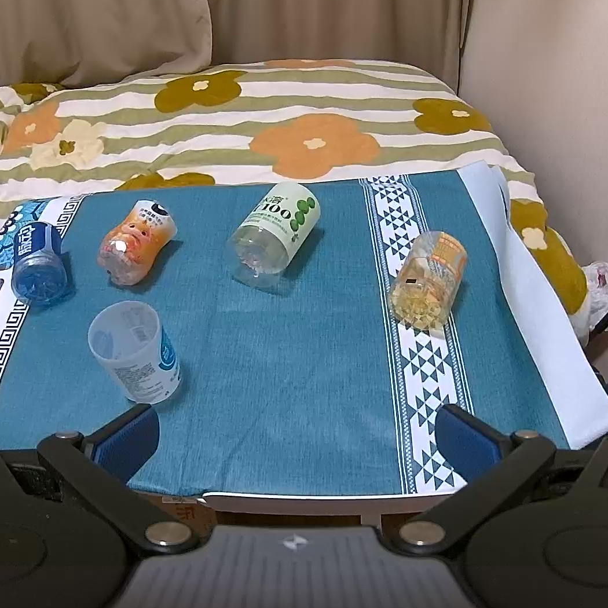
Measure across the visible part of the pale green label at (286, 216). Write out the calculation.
Actual span ≈ 6.0 cm
Edge pixels: (262, 199), (309, 232)
Apparent span = √((309 − 262)² + (232 − 199)²) = 57 px
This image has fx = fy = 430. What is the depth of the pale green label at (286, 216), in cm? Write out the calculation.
Depth = focal length × actual span / apparent span = 430 × 6.0 / 57 = 45.3 cm
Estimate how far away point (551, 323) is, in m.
0.331
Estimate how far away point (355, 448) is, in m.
0.337
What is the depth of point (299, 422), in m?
0.354
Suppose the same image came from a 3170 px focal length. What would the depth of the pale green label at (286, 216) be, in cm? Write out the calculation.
Depth = focal length × actual span / apparent span = 3170 × 6.0 / 57 = 333.7 cm
